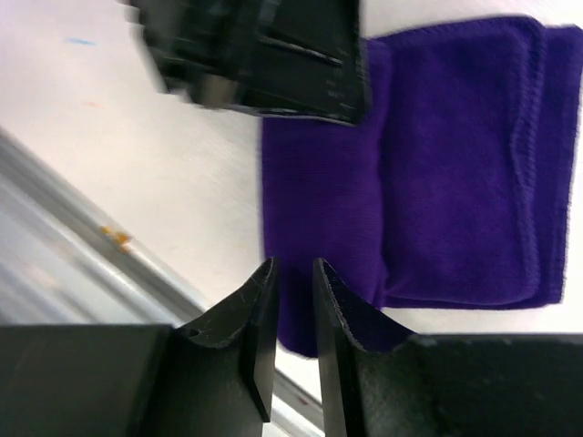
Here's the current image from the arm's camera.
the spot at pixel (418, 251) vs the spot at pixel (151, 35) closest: The spot at pixel (151, 35).
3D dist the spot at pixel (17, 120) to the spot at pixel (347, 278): 24.3 cm.
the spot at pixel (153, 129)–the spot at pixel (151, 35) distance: 12.9 cm.
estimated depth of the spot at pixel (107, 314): 25.4 cm.
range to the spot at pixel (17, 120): 23.7 cm.
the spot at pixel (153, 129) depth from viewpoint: 22.3 cm.
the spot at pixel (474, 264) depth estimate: 18.4 cm.
